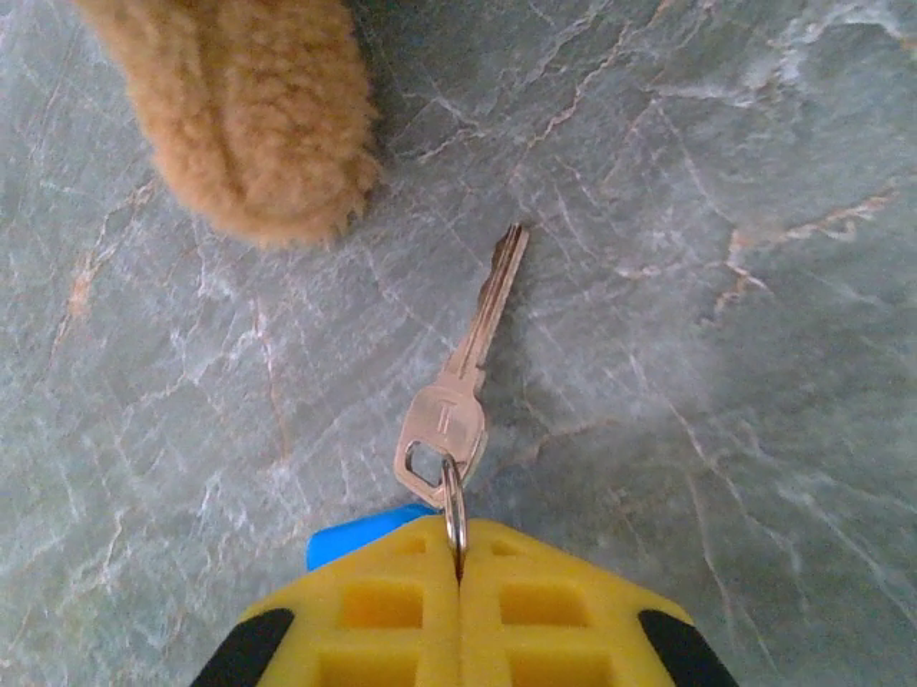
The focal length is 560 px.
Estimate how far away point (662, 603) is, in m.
0.066
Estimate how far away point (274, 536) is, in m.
0.140
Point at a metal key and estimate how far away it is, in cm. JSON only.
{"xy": [444, 418], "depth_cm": 10.3}
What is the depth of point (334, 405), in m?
0.130
